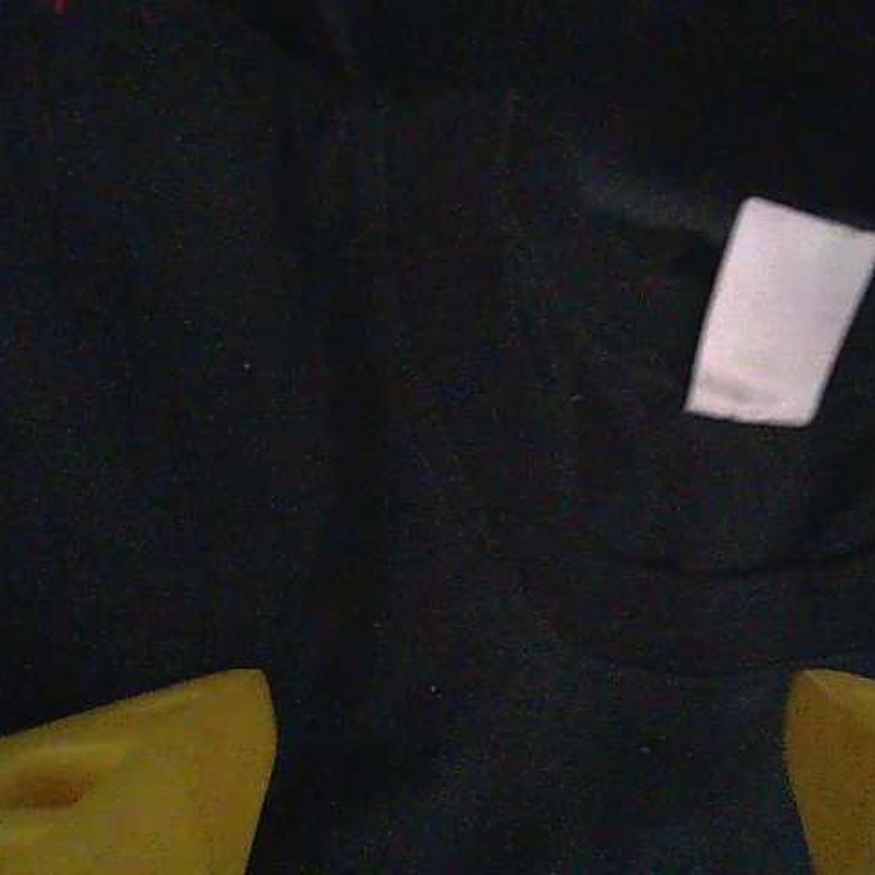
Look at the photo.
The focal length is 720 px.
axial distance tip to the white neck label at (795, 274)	9.2 cm
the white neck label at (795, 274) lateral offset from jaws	right 6.1 cm
